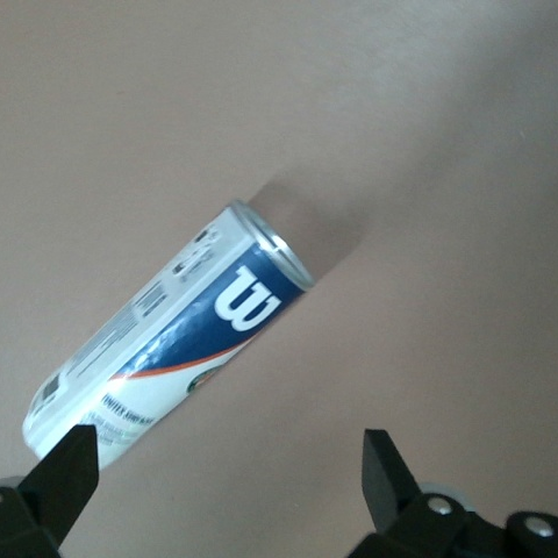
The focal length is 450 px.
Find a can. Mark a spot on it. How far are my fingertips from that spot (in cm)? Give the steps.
Where the fingertips would meet: pixel (231, 454), depth: about 16.4 cm
Can: pixel (169, 350), depth: about 26.6 cm
Ahead = object depth - fingertip depth = 26.6 - 16.4 = 10.2 cm
Right of the fingertips: about -4.3 cm
Down from the fingertips: about -2.3 cm
Distance = sqrt(ahead^2 + right^2 + down^2) = sqrt(10.2^2 + (-4.3)^2 + (-2.3)^2) = 11.3 cm
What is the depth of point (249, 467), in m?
0.35
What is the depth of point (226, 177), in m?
0.32
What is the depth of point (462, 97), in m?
0.29
